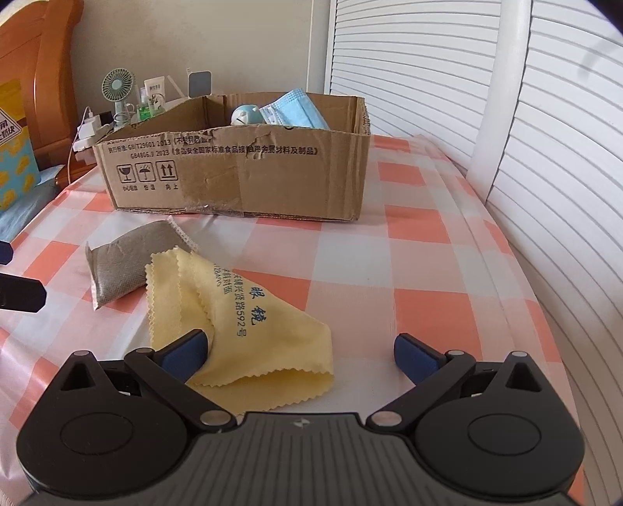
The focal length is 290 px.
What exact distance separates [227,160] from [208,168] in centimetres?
1.8

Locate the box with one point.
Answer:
(241, 174)

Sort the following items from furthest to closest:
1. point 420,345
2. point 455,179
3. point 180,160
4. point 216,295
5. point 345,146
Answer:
point 455,179 > point 180,160 > point 345,146 > point 216,295 > point 420,345

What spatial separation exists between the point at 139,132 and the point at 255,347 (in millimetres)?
280

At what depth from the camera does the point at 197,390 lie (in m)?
0.126

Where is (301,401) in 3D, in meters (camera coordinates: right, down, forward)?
(-0.001, 0.064, 0.128)

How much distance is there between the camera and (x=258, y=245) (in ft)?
0.712

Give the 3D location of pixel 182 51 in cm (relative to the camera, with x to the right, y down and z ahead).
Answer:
(-39.4, -69.6, 68.8)

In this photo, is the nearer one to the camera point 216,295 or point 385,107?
point 216,295

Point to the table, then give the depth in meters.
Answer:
(428, 272), 0.196 meters

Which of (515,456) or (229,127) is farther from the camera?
(229,127)

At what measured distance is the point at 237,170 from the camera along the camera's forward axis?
210 mm

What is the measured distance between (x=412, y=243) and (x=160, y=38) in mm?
987

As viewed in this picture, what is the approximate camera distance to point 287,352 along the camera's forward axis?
0.136 meters

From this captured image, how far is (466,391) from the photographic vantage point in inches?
3.32

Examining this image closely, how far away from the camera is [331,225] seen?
0.237m

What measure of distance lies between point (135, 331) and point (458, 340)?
19.4 centimetres

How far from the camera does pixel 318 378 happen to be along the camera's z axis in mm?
134

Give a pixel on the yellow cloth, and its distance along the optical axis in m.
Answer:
(252, 331), 0.140 m

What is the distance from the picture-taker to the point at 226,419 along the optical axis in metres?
0.060
